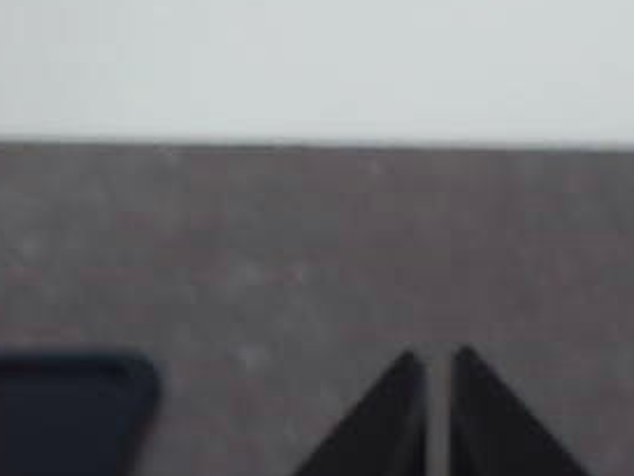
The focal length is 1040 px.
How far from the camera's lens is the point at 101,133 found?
75.4cm

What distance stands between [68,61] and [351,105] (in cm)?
19.5

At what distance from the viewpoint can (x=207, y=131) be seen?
29.47 inches

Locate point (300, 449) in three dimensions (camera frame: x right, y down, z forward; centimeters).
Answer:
(-0.6, 8.8, 45.1)

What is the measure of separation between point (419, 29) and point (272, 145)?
0.13 metres

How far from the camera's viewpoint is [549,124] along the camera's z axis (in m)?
0.73

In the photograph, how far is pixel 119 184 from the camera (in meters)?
0.69

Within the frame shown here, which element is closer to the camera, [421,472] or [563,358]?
[421,472]

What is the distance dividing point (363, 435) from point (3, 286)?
50.4 cm

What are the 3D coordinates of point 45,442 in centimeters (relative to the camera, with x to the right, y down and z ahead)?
(-10.9, 8.2, 45.4)

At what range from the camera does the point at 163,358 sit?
0.51 meters

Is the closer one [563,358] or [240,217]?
[563,358]

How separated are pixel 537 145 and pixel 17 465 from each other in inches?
17.01

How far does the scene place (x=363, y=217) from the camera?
64.5cm

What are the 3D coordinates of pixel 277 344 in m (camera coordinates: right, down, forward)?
(-0.019, 0.051, 0.521)

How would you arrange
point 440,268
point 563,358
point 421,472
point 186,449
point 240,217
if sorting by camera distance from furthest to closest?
point 240,217
point 440,268
point 563,358
point 186,449
point 421,472

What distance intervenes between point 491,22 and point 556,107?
7.9cm

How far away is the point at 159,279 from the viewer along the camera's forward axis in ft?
1.91

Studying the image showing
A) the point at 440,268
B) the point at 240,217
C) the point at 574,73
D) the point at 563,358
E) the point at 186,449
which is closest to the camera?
the point at 186,449

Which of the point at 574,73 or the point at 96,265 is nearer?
the point at 96,265

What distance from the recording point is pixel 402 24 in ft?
2.31

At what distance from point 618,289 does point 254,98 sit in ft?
0.98

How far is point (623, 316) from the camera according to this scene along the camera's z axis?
0.54 metres
